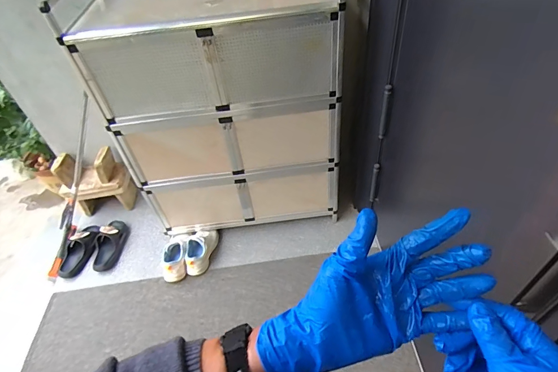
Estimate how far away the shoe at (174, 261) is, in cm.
158.4
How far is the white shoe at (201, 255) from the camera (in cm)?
159.2
